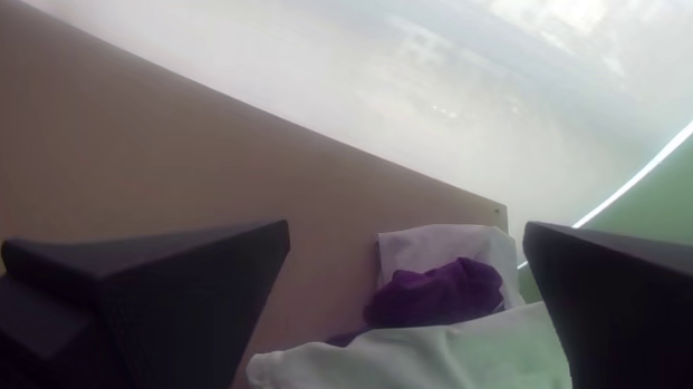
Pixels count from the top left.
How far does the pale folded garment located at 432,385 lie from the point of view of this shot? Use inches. Around 11.2 inches.
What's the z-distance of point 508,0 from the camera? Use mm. About 464 millimetres from the camera.
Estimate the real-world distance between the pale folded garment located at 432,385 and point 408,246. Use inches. Roughly 8.1 inches in a straight line.
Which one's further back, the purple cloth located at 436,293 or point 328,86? Point 328,86 is the farther one.
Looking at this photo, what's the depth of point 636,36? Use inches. Its depth is about 17.1 inches.
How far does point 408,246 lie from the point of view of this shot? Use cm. The camera is 46.6 centimetres from point 408,246.
